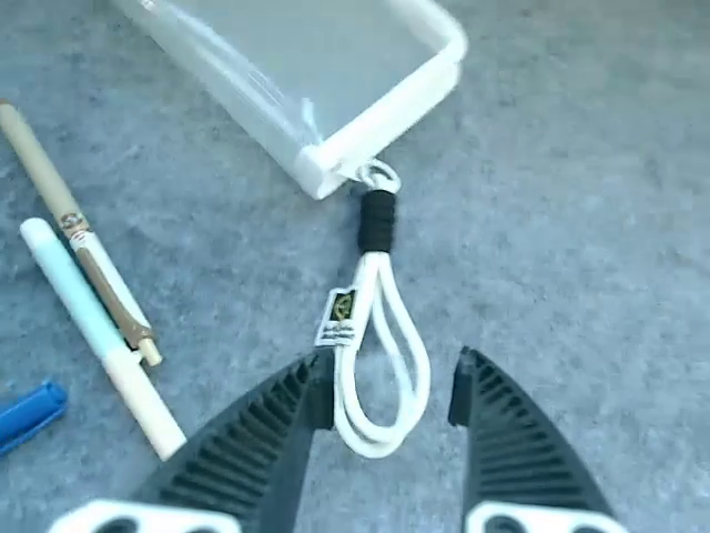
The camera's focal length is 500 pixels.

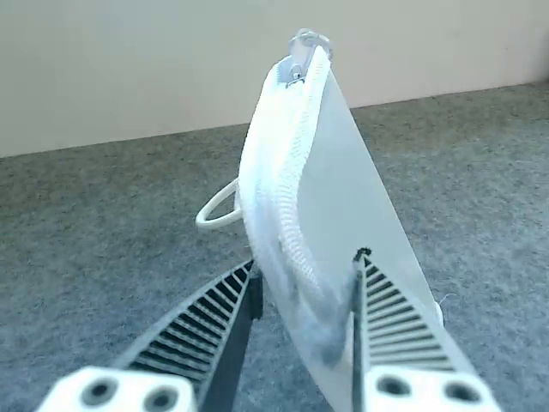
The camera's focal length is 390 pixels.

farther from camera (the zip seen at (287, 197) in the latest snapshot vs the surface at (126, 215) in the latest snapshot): The surface at (126, 215) in the latest snapshot.
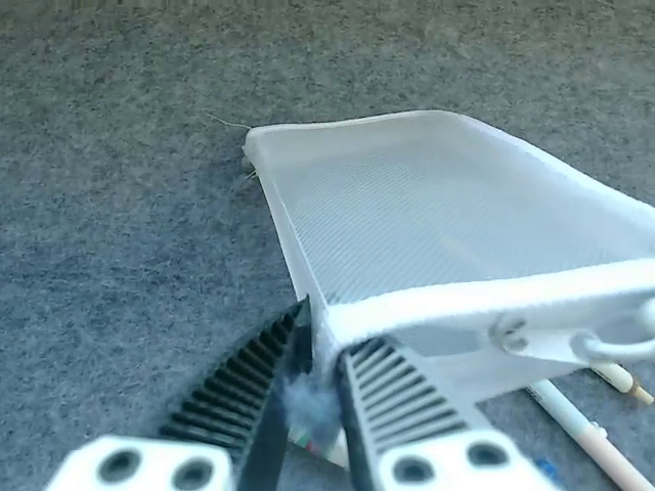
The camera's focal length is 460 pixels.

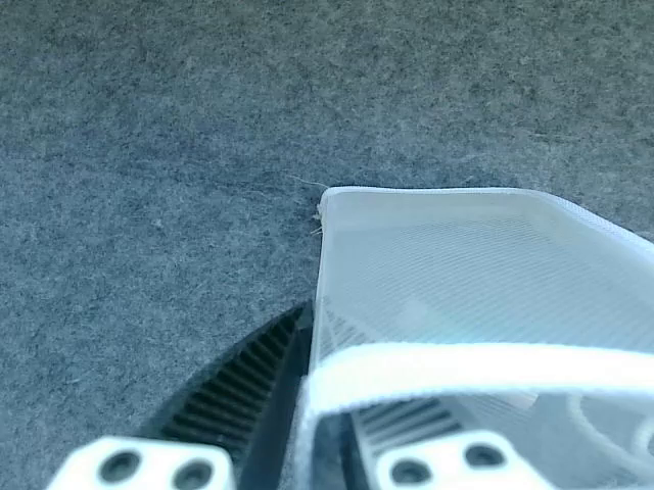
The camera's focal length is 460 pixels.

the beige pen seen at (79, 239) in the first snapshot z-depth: 21 centimeters.
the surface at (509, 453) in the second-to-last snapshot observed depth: 8 centimeters.
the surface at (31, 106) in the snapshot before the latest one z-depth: 30 centimeters.
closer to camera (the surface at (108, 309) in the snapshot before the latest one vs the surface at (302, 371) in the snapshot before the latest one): The surface at (302, 371) in the snapshot before the latest one.
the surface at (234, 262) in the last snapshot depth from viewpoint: 28 centimeters.
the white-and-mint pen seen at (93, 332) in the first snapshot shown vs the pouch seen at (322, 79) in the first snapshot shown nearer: The white-and-mint pen.
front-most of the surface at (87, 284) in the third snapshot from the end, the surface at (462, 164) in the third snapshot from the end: The surface at (87, 284) in the third snapshot from the end.
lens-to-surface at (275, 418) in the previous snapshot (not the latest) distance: 10 centimeters.
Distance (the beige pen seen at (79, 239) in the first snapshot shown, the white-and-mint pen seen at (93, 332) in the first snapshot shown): 4 centimeters.
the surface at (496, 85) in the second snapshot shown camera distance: 58 centimeters.
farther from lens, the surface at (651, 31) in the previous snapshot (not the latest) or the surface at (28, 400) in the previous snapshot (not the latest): The surface at (651, 31) in the previous snapshot (not the latest).
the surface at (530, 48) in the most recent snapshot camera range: 28 centimeters.
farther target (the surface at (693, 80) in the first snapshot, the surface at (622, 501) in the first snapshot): The surface at (693, 80) in the first snapshot.
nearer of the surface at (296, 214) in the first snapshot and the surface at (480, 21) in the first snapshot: The surface at (296, 214) in the first snapshot.
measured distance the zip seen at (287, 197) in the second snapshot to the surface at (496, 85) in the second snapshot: 60 centimeters.
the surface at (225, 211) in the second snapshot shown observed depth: 39 centimeters.
